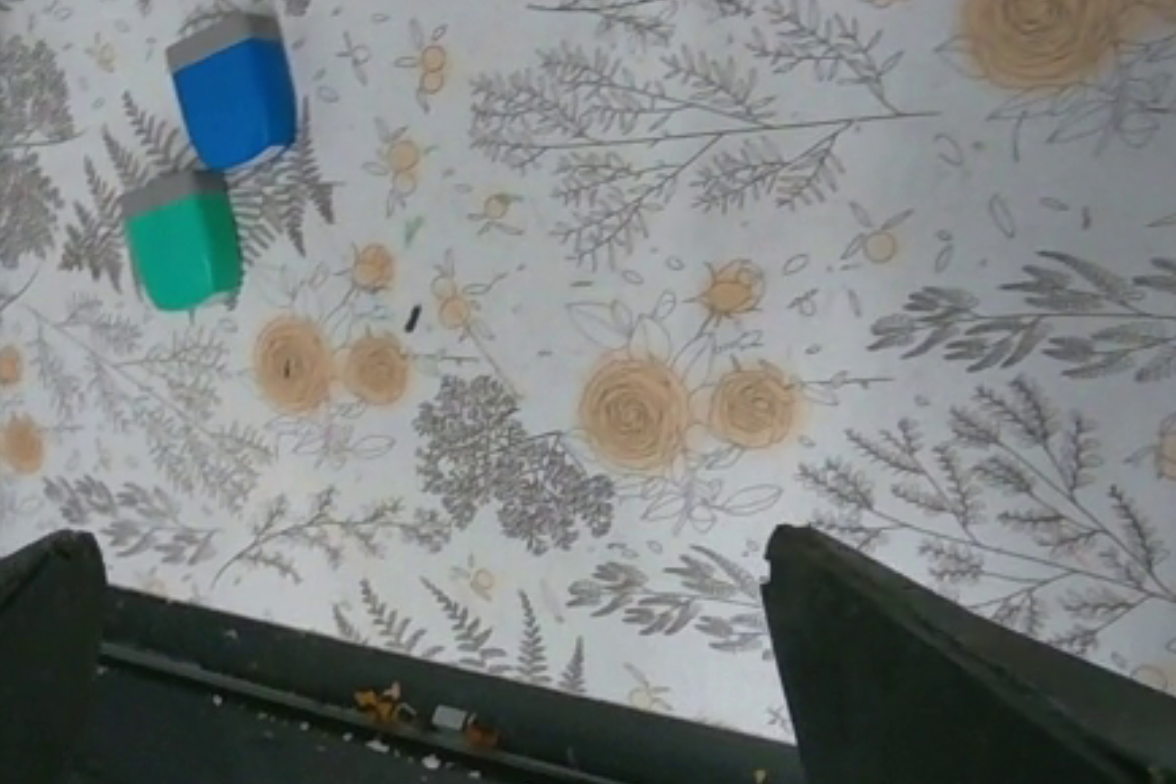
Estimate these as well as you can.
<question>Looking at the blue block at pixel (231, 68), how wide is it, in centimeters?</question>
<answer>4.3 cm</answer>
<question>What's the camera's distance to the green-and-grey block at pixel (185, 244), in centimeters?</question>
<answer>46.8 cm</answer>
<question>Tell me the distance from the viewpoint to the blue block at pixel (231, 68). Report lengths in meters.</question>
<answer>0.440 m</answer>
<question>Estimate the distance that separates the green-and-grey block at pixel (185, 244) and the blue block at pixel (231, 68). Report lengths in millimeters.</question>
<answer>72 mm</answer>
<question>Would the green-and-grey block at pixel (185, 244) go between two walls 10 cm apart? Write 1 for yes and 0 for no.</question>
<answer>1</answer>
